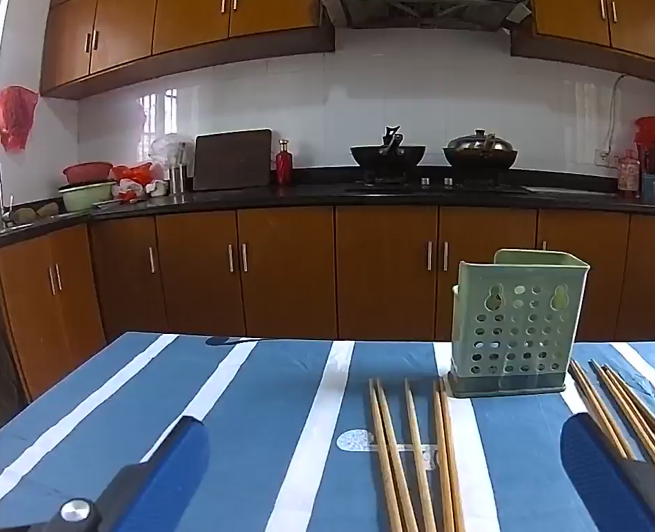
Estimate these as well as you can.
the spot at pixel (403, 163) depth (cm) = 163.9
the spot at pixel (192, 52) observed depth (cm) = 174.6
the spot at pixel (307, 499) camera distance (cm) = 27.4
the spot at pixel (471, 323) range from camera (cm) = 38.2
